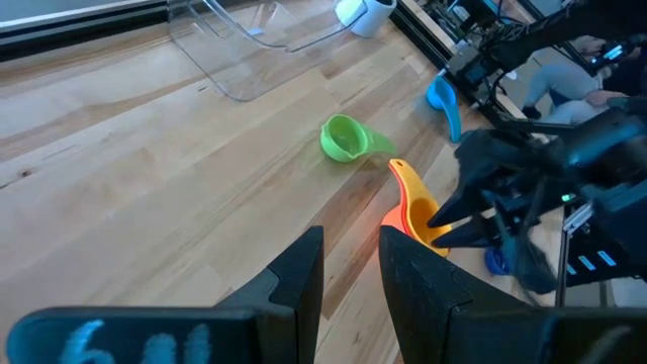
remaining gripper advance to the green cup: 0.368 m
